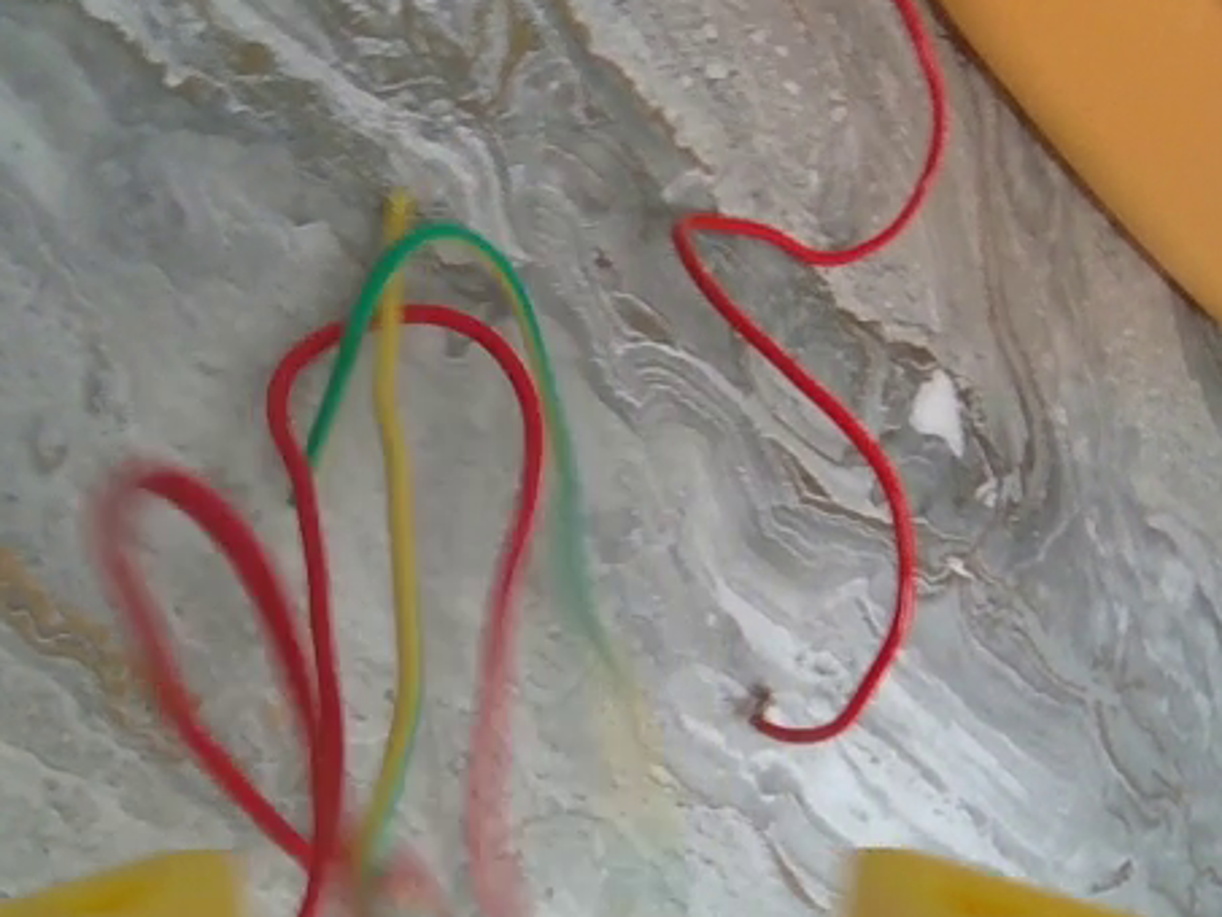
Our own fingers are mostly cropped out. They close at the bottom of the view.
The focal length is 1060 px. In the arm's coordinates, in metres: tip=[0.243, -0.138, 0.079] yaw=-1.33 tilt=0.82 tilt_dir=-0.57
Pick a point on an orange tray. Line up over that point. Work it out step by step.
Orange tray: at (1107, 79)
Spot straight below the gripper: (245, 796)
Gap right in the picture ≈ 0.183 m
Gap up in the picture ≈ 0.144 m
Picture right, in the arm's axes = (cos(yaw), sin(yaw)) = (cos(-1.33), sin(-1.33)) = (0.238, -0.971)
Picture up, in the arm's axes = (-sin(yaw), cos(yaw)) = (0.971, 0.238)
Move = gap right × picture right + gap up × picture up = 0.183 × (0.238, -0.971) + 0.144 × (0.971, 0.238) = (0.183, -0.143) m
Target = tip + move = (0.243, -0.138) + (0.183, -0.143) = (0.426, -0.281) m
Length of the move = √(0.183² + (-0.143)²) = 0.232 m
Lined up before moving (within 0.02 m)? 0.232 ≥ 0.02, so no
